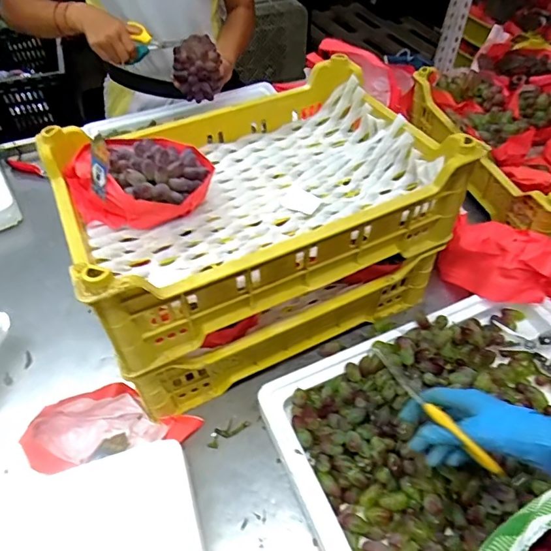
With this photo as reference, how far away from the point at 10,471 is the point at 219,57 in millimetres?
721

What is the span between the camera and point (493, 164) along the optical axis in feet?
2.306

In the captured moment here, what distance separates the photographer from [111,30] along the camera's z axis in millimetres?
745

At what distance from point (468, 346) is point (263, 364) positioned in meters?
0.291

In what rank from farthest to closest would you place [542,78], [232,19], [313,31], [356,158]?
[313,31], [232,19], [542,78], [356,158]

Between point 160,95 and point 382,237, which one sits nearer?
point 382,237

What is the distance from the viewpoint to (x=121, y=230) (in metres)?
0.550

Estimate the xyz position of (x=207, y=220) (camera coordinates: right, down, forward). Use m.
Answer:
(-0.089, -0.071, 0.569)

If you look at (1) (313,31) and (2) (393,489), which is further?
(1) (313,31)

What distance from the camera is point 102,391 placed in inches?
23.06

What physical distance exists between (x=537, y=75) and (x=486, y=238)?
316 millimetres

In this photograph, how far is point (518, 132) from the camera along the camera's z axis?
69.8cm

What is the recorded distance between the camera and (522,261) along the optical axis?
59.1cm

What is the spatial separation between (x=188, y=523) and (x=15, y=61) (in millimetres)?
1407

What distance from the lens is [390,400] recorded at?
0.545 m

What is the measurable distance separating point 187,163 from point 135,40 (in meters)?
0.407

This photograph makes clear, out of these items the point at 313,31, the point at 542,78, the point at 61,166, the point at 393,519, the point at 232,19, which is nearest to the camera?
the point at 393,519

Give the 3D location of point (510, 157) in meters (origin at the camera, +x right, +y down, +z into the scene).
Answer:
(0.383, -0.193, 0.709)

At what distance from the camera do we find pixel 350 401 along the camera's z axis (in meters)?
0.553

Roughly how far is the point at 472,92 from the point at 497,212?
212 millimetres

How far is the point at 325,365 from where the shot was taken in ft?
1.947

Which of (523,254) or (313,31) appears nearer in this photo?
(523,254)

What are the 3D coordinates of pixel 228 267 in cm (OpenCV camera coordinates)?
(-4.8, -0.8, 45.1)
